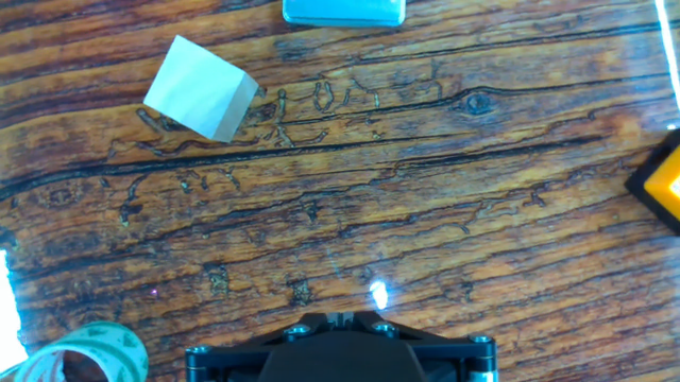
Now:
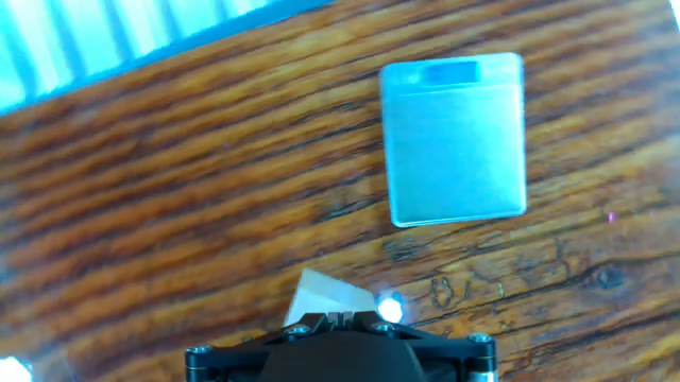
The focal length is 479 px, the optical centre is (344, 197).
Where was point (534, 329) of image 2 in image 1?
[403, 143]
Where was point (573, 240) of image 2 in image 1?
[448, 63]
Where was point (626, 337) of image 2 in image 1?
[488, 164]
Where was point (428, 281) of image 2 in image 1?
[313, 84]
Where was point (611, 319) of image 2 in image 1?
[475, 144]
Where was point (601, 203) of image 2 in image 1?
[478, 31]
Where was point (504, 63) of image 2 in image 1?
out of view
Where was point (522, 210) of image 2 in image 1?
[400, 21]
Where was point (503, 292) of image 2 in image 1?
[378, 103]
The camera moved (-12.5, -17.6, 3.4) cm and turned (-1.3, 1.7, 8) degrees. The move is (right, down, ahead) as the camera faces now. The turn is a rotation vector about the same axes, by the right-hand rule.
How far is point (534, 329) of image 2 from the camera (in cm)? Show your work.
Same point in image 1: (403, 143)
Lens distortion: small
Without the rotation = (403, 143) rotated by (1.3, -1.7, -8) degrees = (380, 125)
Shift in y = 125 − 329 = -204 px
Pixels from centre = 125 − 197 = -72 px
Depth = (focal length × move down − pixels from centre × move ahead) ÷ shift = (479 × (-17.6) − (-72) × 3.4) ÷ (-204) = (-8430.4 − (-244.8)) ÷ (-204) = -8185.6 ÷ (-204) = 40.1 cm
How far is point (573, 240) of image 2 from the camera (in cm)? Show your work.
Same point in image 1: (448, 63)
Lens distortion: small
Without the rotation = (448, 63) rotated by (1.3, -1.7, -8) degrees = (414, 40)
Shift in y = 40 − 240 = -200 px
Pixels from centre = 40 − 197 = -157 px
Depth = (focal length × move down − pixels from centre × move ahead) ÷ shift = (479 × (-17.6) − (-157) × 3.4) ÷ (-200) = (-8430.4 − (-533.8)) ÷ (-200) = -7896.6 ÷ (-200) = 39.5 cm
